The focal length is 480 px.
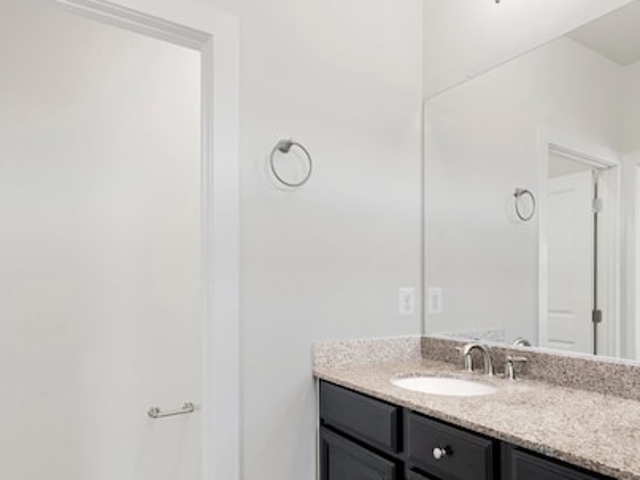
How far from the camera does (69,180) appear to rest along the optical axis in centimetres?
233

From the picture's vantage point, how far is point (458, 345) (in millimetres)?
1894

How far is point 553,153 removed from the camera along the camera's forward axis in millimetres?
1634

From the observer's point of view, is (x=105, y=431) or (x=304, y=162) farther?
(x=105, y=431)

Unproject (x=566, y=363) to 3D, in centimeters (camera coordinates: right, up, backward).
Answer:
(82, -41, -148)

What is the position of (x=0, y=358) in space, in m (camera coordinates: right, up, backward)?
(-1.29, -0.50, -2.14)

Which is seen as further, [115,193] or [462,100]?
[115,193]

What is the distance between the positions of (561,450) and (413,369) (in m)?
0.92

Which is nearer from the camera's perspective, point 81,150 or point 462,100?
point 462,100

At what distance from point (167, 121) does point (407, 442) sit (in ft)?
6.52

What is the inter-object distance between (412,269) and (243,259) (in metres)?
0.75

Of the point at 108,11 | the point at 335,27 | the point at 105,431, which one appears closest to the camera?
the point at 108,11

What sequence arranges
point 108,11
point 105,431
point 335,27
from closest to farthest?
1. point 108,11
2. point 335,27
3. point 105,431

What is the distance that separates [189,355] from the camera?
2.55 m

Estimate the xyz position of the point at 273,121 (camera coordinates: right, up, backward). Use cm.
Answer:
(-15, 42, -182)

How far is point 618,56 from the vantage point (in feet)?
4.67

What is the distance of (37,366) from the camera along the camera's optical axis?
2.21 meters

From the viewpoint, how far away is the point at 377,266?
1.98 m

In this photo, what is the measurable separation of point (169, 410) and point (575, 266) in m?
2.03

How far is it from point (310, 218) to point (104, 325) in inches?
47.0

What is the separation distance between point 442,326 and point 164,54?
1920 millimetres

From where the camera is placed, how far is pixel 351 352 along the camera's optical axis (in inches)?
74.4

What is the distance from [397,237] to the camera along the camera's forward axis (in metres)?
2.04
